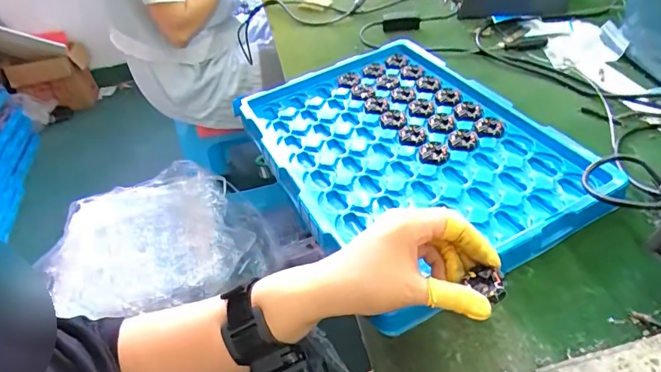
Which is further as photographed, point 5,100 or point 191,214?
point 5,100

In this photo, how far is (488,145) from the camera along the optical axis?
48.3cm

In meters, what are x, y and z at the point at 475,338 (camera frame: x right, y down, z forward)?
(0.112, 0.117, 0.340)

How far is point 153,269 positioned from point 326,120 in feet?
1.547

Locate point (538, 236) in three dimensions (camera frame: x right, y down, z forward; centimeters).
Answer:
(17.7, 4.3, 37.5)

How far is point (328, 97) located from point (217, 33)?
0.619m

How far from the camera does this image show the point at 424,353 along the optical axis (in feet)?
1.112

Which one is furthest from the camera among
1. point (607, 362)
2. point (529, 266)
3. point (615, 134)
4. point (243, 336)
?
point (615, 134)

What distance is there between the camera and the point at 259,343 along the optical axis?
0.320m

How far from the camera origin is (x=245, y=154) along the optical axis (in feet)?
5.161

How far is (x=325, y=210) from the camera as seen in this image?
0.442 m

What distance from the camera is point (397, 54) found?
63.4 centimetres

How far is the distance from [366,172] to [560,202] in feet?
0.625

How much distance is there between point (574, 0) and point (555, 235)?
54.1cm

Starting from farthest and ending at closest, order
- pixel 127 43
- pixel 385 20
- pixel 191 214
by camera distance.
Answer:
pixel 127 43
pixel 191 214
pixel 385 20

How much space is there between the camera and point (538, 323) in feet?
1.111

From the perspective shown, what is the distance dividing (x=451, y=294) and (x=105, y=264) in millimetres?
743

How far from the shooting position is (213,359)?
0.340 meters

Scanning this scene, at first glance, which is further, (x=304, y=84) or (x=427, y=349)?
(x=304, y=84)

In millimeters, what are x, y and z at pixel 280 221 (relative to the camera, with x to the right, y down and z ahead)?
(-138, 99, 1215)

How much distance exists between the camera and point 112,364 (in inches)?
12.49

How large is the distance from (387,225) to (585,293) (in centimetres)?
16.9

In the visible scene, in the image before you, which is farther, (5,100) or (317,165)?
(5,100)
